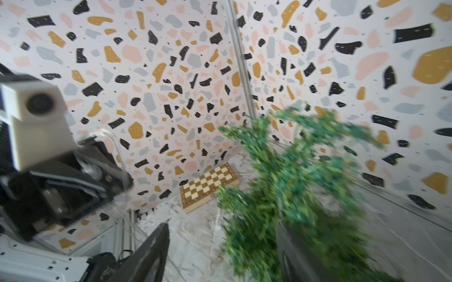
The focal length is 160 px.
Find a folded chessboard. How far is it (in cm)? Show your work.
Location: (209, 186)
Edge pixels: (181, 201), (235, 171)
Size in the image = √((235 − 181)² + (201 − 171)²) = 62 px
Real size ≈ 24.3 cm
Distance from the camera = focal length × real size / size in the image = 160 × 24.3 / 62 = 62.7 cm
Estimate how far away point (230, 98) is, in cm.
79.0
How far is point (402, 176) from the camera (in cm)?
42.5
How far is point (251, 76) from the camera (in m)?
0.75
